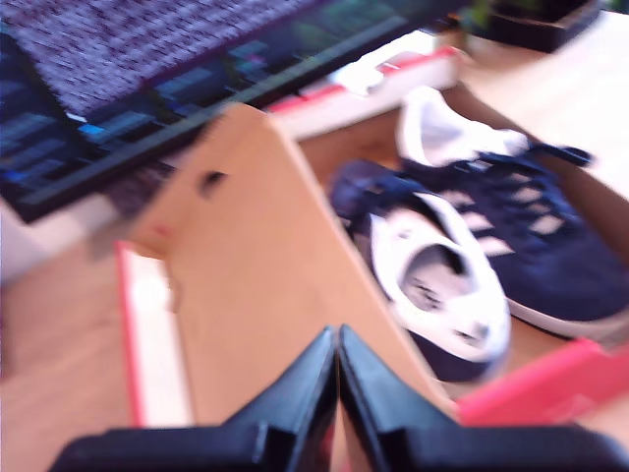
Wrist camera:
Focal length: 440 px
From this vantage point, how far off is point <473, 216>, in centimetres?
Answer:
37.7 cm
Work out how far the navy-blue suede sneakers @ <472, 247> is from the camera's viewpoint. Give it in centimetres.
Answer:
33.5 cm
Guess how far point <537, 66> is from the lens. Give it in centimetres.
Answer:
61.3 cm
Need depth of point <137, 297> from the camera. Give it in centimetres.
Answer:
43.6 cm
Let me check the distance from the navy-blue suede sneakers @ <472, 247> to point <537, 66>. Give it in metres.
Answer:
0.413 m
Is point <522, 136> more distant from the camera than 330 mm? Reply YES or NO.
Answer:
YES
